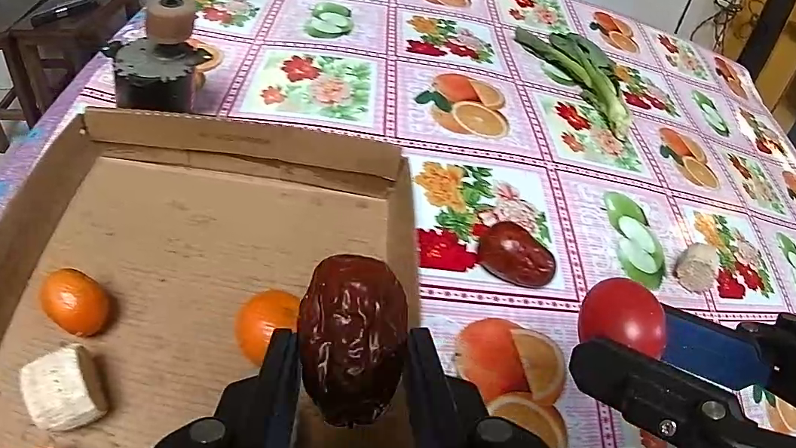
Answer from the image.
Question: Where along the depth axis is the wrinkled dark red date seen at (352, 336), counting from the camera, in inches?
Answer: 4.2 in.

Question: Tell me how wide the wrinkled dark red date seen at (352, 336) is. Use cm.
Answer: 2.7 cm.

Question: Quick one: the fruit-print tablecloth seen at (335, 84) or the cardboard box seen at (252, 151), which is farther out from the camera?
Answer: The fruit-print tablecloth.

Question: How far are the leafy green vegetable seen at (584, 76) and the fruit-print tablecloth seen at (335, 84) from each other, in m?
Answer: 0.255 m.

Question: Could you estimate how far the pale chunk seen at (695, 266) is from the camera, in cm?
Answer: 25.4 cm.

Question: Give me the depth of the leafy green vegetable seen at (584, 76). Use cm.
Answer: 41.0 cm.

